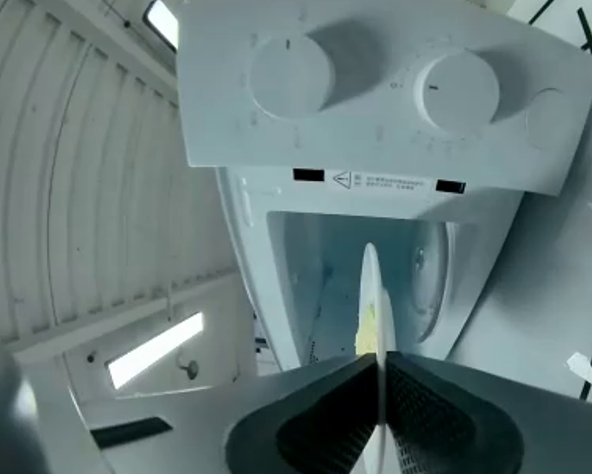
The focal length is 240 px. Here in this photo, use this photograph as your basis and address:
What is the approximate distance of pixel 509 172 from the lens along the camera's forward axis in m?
0.097

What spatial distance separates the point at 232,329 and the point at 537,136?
173.36 inches

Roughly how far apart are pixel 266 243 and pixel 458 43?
190 mm

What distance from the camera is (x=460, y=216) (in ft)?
0.490

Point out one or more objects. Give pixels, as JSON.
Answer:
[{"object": "plate", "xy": [370, 299]}]

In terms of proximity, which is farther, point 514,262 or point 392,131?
point 514,262

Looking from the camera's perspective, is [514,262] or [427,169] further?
[514,262]

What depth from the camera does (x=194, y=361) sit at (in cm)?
298.8

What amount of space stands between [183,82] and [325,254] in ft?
1.447

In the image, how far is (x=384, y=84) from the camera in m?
0.096

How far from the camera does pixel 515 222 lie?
0.155 metres

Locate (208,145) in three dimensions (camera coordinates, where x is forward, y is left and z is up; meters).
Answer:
(0.137, 0.051, 0.050)

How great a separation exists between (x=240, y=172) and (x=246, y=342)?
4.490 metres

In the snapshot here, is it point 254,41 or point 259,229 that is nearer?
point 254,41

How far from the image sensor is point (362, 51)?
9.0 centimetres

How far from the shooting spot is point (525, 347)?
0.127 metres

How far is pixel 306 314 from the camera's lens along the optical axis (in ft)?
1.317

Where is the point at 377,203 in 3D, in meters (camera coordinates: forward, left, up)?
(0.165, -0.057, 0.024)
